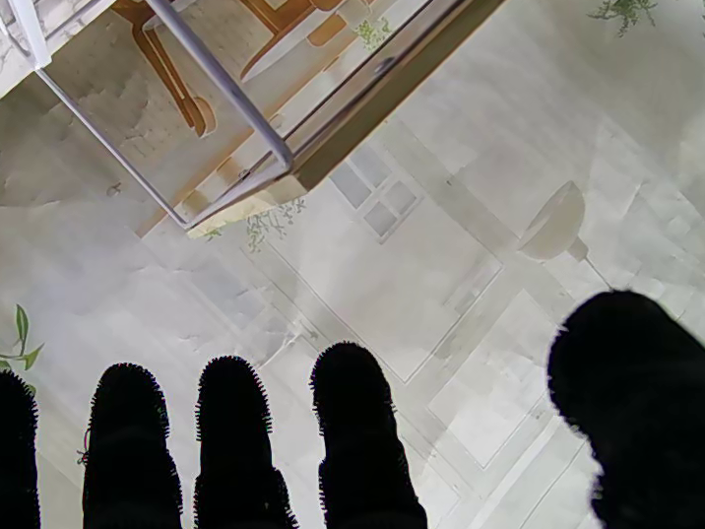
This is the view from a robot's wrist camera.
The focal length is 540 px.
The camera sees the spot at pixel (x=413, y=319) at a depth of 28.5 inches.
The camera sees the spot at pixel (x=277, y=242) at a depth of 26.0 inches.
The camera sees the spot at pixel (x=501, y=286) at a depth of 30.9 inches.
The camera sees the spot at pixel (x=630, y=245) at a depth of 34.6 inches.
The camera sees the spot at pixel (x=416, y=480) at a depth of 27.7 inches.
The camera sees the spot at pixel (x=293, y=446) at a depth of 25.5 inches.
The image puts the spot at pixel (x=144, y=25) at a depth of 24.6 inches.
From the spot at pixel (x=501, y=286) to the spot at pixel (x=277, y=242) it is 12.7 inches.
